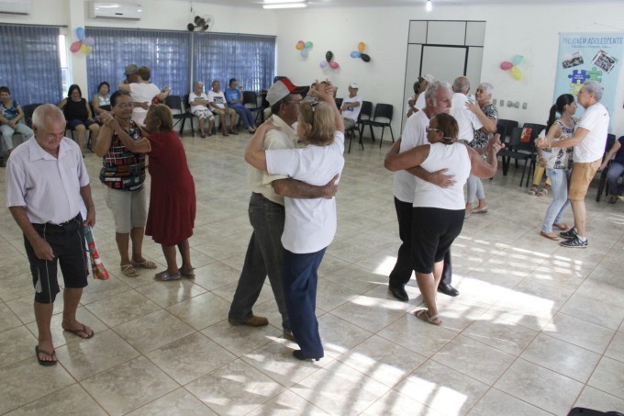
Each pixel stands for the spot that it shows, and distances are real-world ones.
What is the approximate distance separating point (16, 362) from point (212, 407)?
1249mm

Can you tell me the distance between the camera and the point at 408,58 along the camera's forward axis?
35.3 ft

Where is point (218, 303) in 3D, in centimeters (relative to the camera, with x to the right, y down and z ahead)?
(-69, 70, 399)

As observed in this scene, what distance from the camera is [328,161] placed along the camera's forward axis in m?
2.88

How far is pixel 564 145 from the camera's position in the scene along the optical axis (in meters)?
5.34

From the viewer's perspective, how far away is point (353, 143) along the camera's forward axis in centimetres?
1118

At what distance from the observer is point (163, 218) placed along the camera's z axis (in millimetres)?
4016

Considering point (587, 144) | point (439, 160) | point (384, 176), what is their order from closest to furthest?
point (439, 160) → point (587, 144) → point (384, 176)

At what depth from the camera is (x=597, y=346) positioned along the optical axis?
3.62 meters

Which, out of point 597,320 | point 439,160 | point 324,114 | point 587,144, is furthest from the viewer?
point 587,144

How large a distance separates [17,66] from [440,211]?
8.44m

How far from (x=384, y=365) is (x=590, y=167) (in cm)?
340

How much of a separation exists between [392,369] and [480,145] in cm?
396

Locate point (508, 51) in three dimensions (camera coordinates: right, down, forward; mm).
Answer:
(3396, -2691, 9344)

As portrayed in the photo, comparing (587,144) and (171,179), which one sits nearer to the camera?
(171,179)

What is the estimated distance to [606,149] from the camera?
8.08 m

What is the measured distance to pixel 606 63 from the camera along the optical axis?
27.1 ft

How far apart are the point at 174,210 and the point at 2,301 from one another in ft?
4.50

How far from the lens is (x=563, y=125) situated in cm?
565

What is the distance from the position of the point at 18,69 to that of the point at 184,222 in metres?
6.88

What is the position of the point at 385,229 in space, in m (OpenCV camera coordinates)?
(0.80, 0.23, 5.86)

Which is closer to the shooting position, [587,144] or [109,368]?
[109,368]
